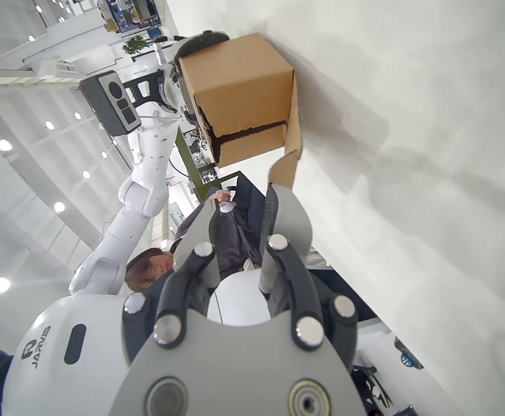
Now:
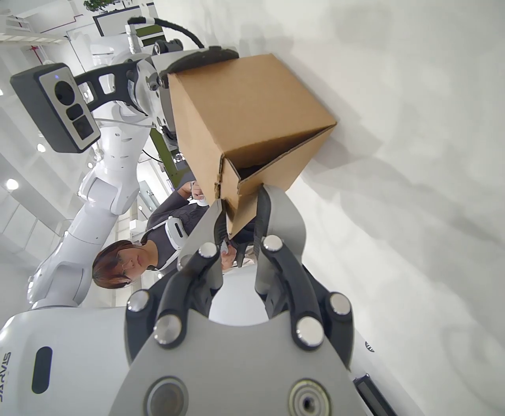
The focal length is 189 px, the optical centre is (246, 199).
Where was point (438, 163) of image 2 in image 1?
[372, 95]
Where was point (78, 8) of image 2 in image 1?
[118, 52]
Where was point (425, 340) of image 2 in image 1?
[419, 281]
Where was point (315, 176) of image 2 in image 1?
[305, 147]
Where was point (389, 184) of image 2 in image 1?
[351, 129]
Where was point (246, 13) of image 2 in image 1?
[243, 30]
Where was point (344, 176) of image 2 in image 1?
[323, 137]
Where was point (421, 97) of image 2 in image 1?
[349, 51]
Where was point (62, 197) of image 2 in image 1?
[103, 218]
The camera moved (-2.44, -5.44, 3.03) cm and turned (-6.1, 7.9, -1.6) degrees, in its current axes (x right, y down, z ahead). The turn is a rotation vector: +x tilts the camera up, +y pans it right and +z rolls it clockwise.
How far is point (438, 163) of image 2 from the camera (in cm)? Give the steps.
Same point in image 1: (372, 95)
Lens distortion: too large to triangulate
Estimated depth ~ 7.7 cm
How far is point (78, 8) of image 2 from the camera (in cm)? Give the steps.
Same point in image 1: (118, 52)
Lens distortion: too large to triangulate
Estimated depth ~ 431.1 cm
